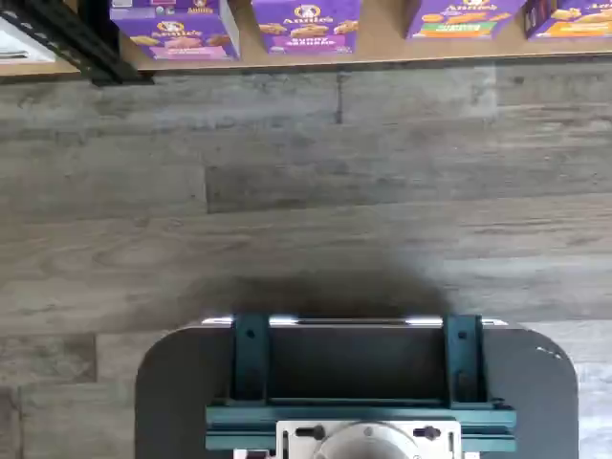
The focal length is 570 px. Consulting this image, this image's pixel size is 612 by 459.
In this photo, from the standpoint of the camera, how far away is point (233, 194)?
99.2 cm

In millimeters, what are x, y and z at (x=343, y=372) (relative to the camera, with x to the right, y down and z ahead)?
(33, 146, 636)

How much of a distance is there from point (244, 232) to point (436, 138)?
36.7cm

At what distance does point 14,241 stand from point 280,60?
0.550 m

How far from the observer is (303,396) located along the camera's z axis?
0.636 metres

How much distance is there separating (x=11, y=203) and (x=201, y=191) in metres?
0.327

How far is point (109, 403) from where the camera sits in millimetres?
990

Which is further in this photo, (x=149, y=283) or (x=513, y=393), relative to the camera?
(x=149, y=283)

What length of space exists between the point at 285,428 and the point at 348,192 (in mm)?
539

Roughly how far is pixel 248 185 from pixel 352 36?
302 mm

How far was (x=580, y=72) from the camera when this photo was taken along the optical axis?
38.78 inches

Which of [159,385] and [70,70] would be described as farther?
[70,70]

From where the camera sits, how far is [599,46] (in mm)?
927

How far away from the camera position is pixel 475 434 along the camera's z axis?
547mm

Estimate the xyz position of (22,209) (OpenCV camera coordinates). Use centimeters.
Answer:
(-50.3, -5.2, 100.2)

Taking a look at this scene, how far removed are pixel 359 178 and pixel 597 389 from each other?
0.531 meters

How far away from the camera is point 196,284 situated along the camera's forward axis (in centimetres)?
99.2

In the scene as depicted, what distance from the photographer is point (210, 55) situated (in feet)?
2.915

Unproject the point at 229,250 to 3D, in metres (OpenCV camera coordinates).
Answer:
(-0.145, 0.018, 0.991)

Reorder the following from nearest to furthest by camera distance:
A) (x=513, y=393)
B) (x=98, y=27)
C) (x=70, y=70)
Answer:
(x=513, y=393)
(x=98, y=27)
(x=70, y=70)

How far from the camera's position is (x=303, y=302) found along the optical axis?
98.5 cm

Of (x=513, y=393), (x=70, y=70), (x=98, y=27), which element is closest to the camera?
(x=513, y=393)

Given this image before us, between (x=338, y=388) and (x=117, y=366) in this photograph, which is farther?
(x=117, y=366)
